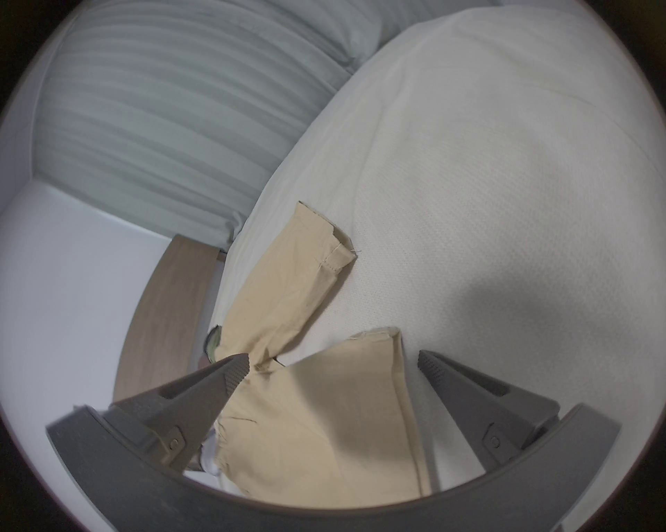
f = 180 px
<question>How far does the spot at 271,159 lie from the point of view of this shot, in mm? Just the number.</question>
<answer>948</answer>
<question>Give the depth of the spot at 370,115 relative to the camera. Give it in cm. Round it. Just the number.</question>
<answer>25</answer>
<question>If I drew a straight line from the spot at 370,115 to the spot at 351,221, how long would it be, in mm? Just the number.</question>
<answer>235</answer>
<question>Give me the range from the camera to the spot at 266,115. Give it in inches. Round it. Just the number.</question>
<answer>30</answer>
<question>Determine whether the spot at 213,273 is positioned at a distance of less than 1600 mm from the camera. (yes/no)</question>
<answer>yes</answer>
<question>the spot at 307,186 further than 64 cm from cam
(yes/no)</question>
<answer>no</answer>
